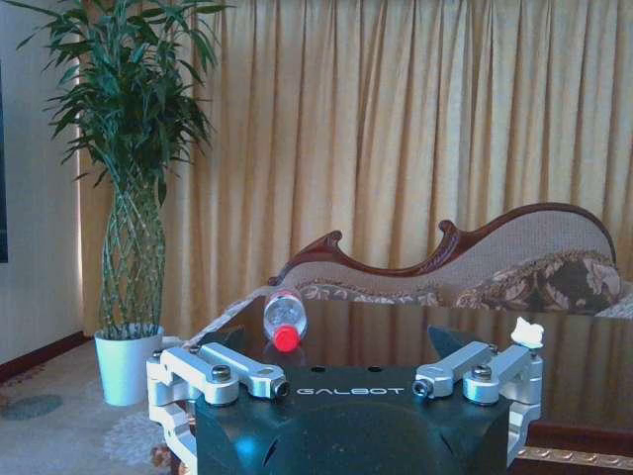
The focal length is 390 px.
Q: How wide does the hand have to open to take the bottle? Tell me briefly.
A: Approximately 5.9 cm.
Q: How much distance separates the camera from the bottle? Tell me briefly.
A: Depth: 56.6 cm.
